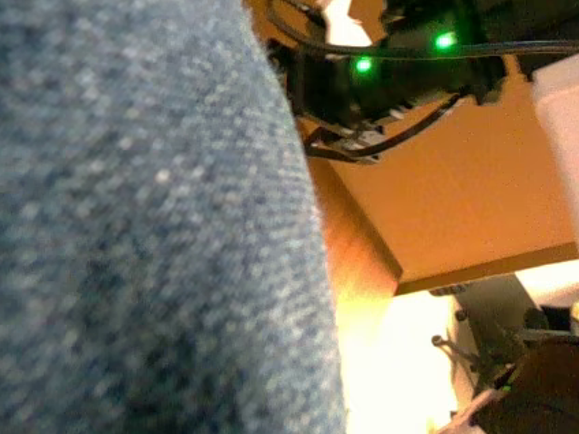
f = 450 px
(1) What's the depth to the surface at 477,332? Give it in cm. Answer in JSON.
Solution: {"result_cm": 288.5}
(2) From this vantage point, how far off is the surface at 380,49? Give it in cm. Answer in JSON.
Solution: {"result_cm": 30.0}
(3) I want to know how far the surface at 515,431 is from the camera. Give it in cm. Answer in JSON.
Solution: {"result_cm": 27.8}
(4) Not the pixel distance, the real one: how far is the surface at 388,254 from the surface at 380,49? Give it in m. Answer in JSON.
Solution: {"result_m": 0.669}
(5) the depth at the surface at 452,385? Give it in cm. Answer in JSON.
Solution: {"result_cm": 254.8}
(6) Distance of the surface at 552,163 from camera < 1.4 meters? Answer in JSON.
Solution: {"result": true}
